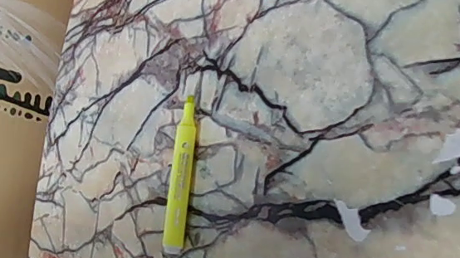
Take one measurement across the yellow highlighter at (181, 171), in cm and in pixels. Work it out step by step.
True span: about 12.1 cm
Edge pixels: (171, 253), (191, 96)
Span in pixels = sqrt((191 - 171)^2 + (253 - 96)^2) = 158 px
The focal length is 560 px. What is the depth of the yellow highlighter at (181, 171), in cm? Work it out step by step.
Distance from the camera = focal length * true span / span in pixels = 560 * 12.1 / 158 = 42.9 cm
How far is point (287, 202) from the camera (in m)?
0.349
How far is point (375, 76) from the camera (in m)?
0.318
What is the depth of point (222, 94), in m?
0.423
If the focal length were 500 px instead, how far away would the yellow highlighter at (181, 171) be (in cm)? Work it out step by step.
Distance from the camera = focal length * true span / span in pixels = 500 * 12.1 / 158 = 38.3 cm
